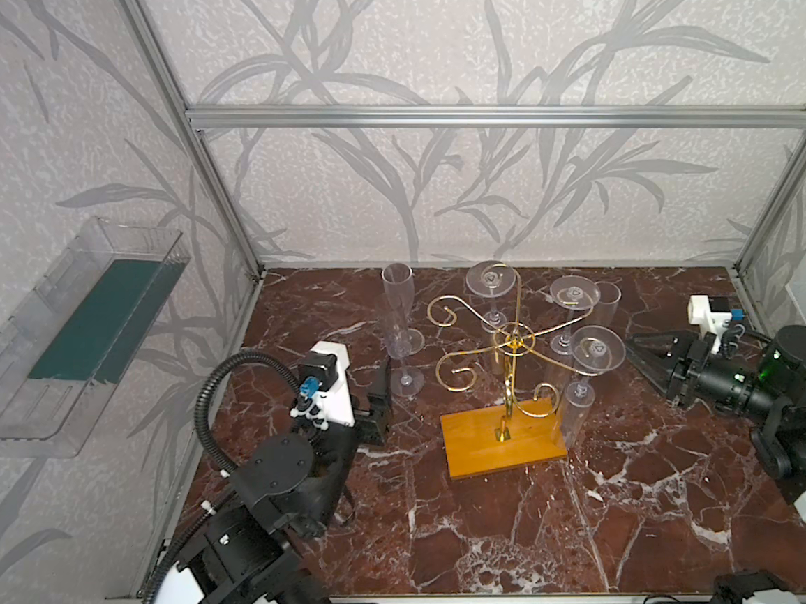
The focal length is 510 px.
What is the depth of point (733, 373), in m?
0.599
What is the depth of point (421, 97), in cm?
96.0
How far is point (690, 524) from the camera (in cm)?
85.4
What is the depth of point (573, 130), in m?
1.016
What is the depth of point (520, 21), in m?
0.863
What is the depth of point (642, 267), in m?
1.248
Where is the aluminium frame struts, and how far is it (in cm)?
(203, 118), 96.0 cm
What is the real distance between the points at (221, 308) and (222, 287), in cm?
5.0
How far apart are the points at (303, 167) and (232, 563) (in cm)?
81.6
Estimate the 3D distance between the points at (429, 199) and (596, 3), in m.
0.497
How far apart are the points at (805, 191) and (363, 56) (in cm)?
91.4
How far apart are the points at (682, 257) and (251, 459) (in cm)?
112.5
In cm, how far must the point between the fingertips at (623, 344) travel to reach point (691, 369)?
10.5
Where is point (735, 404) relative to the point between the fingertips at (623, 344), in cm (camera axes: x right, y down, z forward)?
10.7, 6.4, -7.9
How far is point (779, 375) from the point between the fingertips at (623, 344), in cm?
18.5
